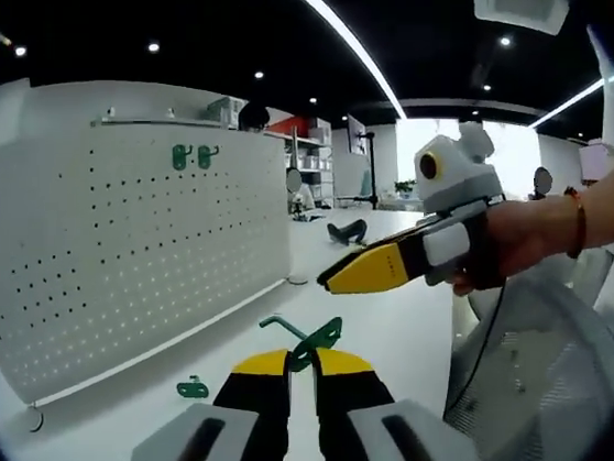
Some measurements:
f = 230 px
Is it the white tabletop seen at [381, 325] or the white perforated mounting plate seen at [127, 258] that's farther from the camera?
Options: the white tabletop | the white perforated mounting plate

the white tabletop

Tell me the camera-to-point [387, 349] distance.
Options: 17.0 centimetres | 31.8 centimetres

31.8 centimetres

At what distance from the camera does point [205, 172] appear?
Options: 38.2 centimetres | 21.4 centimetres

38.2 centimetres

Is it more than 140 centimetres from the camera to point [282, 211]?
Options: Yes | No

No

